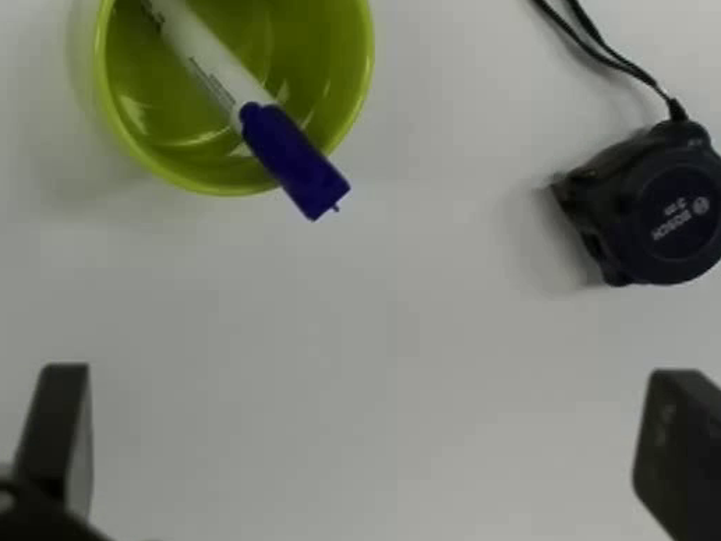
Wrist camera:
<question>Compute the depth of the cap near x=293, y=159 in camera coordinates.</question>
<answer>~29.7 centimetres</answer>
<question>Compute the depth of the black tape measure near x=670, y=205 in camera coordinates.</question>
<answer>~44.0 centimetres</answer>
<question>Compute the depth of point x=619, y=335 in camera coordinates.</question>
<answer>~48.3 centimetres</answer>
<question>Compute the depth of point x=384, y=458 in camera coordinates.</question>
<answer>~45.5 centimetres</answer>
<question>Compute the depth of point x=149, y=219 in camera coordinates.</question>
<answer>~39.7 centimetres</answer>
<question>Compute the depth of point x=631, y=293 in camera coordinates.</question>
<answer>~48.0 centimetres</answer>
